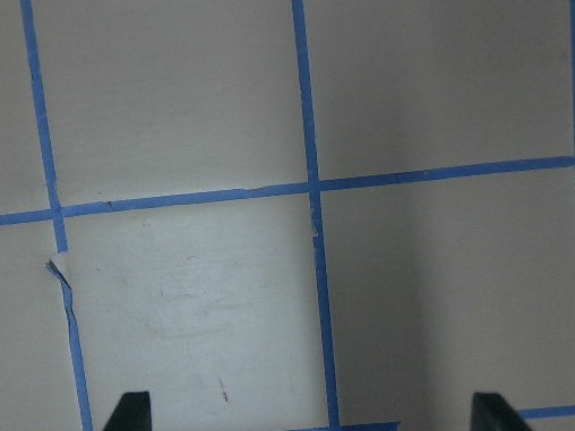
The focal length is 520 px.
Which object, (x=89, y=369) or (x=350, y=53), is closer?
(x=350, y=53)

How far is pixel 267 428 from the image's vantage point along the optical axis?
512 millimetres

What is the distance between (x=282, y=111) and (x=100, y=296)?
245mm

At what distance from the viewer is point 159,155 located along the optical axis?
1.561 ft

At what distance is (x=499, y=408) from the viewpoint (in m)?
0.135

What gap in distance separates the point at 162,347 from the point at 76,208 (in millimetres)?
155

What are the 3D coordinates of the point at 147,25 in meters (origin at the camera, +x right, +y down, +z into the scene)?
(-0.124, -0.169, 0.461)

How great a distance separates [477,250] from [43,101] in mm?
421

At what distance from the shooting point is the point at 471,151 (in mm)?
481

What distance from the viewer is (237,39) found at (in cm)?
46.4

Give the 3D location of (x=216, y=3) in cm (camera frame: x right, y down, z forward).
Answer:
(-6.3, -18.7, 46.0)

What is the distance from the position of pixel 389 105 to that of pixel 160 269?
0.260m

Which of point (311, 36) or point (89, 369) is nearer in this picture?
point (311, 36)

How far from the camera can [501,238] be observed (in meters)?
0.491

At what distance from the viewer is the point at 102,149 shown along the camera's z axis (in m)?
0.475

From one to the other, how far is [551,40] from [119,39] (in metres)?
0.384

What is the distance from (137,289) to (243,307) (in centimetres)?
10.2

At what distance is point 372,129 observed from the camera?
0.476 m

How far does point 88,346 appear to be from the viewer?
49.9 cm

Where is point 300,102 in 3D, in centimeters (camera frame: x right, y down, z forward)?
(1.2, -10.2, 47.2)
